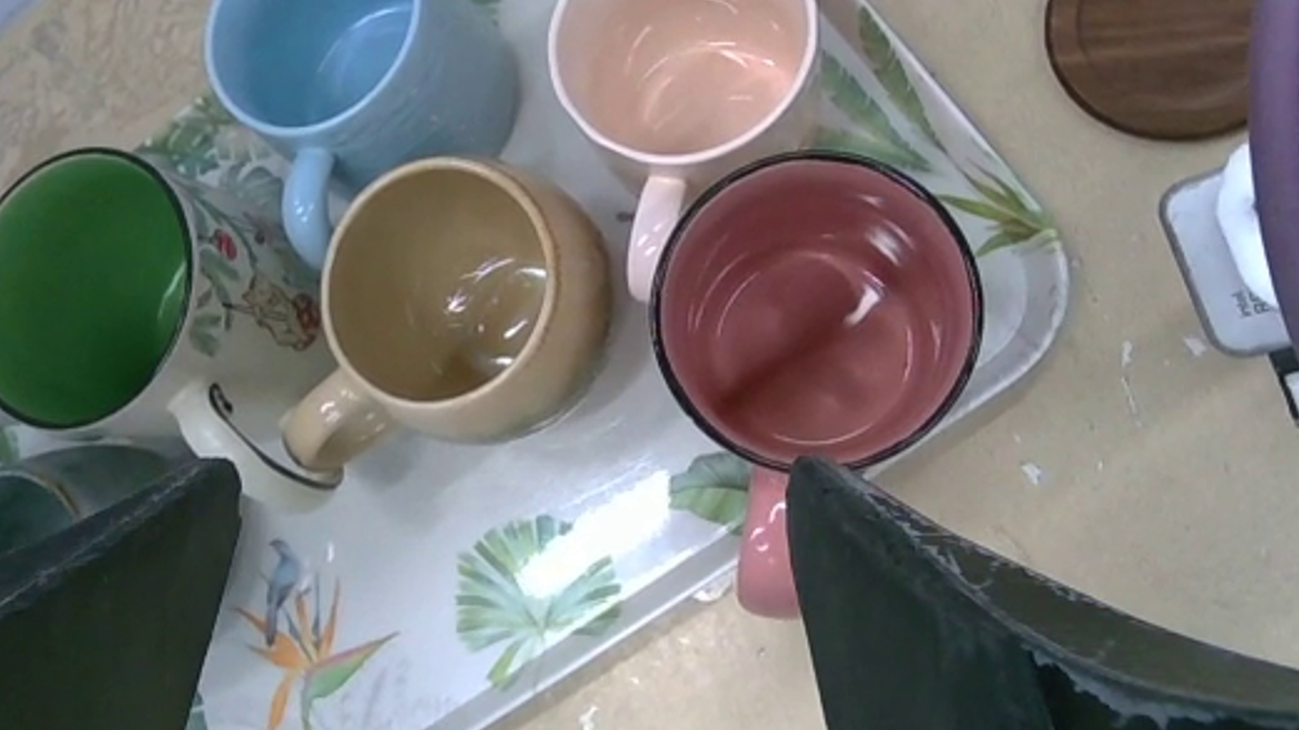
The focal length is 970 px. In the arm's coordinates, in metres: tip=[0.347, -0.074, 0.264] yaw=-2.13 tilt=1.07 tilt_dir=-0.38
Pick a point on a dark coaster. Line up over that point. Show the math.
Dark coaster: at (1153, 6)
Where the gripper would land: (730, 503)
Gap right in the picture: about 0.164 m
Gap up in the picture: about 0.178 m
Picture right, in the arm's axes = (cos(yaw), sin(yaw)) = (cos(-2.13), sin(-2.13)) = (-0.531, -0.848)
Picture up, in the arm's axes = (-sin(yaw), cos(yaw)) = (0.848, -0.531)
Move = gap right * picture right + gap up * picture up = 0.164 * (-0.531, -0.848) + 0.178 * (0.848, -0.531) = (0.064, -0.234) m
Target = tip + move = (0.347, -0.074) + (0.064, -0.234) = (0.411, -0.308) m
Length of the move = sqrt(0.064^2 + (-0.234)^2) = 0.243 m
Lined up before moving (within 0.02 m)? 0.243 >= 0.02, so no
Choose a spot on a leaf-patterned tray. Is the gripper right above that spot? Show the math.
Leaf-patterned tray: at (460, 579)
Where the gripper would land: (730, 503)
Gap right in the picture: about -0.111 m
Gap up in the picture: about -0.030 m
Picture right, in the arm's axes = (cos(yaw), sin(yaw)) = (cos(-2.13), sin(-2.13)) = (-0.531, -0.848)
Picture up, in the arm's axes = (-sin(yaw), cos(yaw)) = (0.848, -0.531)
Move = gap right * picture right + gap up * picture up = -0.111 * (-0.531, -0.848) + (-0.030) * (0.848, -0.531) = (0.034, 0.110) m
Target = tip + move = (0.347, -0.074) + (0.034, 0.110) = (0.381, 0.036) m
Length of the move = sqrt(0.034^2 + 0.110^2) = 0.115 m
Lined up (within 0.02 m)? 0.115 >= 0.02, so no
